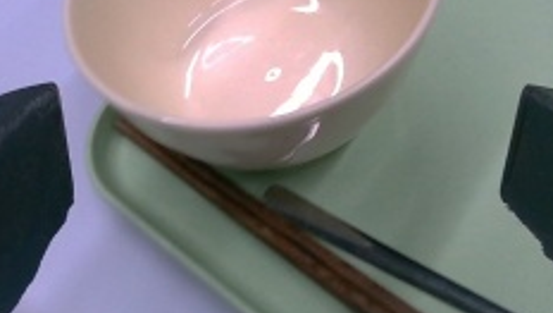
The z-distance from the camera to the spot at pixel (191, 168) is 19.9 cm.
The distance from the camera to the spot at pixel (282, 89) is 21.0 cm.
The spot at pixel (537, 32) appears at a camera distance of 21.4 cm.
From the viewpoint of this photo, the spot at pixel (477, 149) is 19.3 cm away.
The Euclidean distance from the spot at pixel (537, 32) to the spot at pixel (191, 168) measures 15.1 cm.
